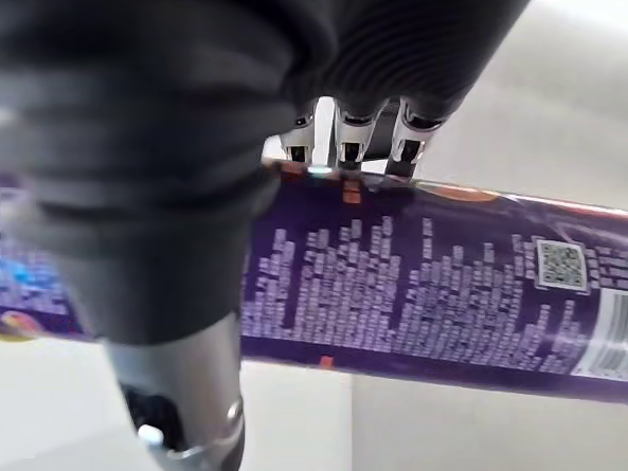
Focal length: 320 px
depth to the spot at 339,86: 0.08 m
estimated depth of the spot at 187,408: 0.07 m
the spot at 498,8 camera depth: 0.07 m
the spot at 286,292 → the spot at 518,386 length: 0.11 m
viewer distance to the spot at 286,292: 0.13 m
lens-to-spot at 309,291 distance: 0.13 m
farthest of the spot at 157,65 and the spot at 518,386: The spot at 518,386
